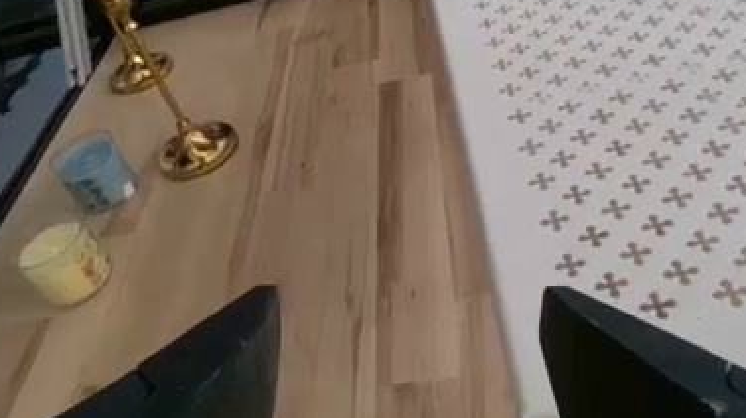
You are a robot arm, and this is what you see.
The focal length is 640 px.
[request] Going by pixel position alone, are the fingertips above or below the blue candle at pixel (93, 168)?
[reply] below
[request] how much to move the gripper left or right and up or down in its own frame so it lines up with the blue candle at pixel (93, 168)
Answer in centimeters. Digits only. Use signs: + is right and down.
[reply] [-21.4, 9.1]
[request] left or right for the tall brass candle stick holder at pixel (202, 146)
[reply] left
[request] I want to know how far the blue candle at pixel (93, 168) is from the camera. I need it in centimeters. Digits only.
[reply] 48.1
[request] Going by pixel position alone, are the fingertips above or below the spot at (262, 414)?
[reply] above
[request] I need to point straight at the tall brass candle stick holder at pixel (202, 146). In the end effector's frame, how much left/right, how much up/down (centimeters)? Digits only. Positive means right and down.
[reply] [-13.8, 8.3]
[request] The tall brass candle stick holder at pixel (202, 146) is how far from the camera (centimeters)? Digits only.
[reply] 50.7
